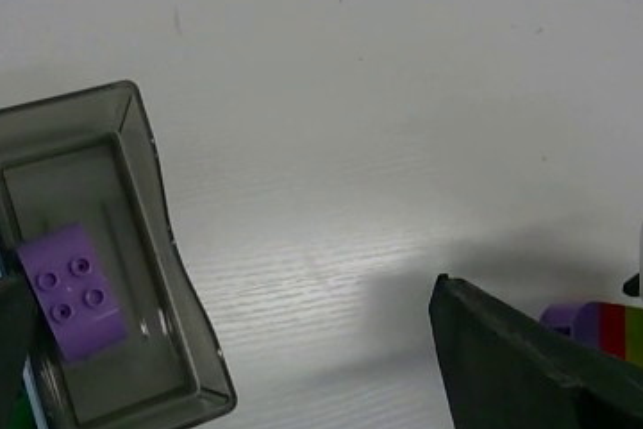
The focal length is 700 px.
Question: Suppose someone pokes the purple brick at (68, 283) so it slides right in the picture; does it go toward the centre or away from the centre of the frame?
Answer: Toward the centre

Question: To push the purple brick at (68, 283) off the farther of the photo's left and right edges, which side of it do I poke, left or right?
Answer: Left

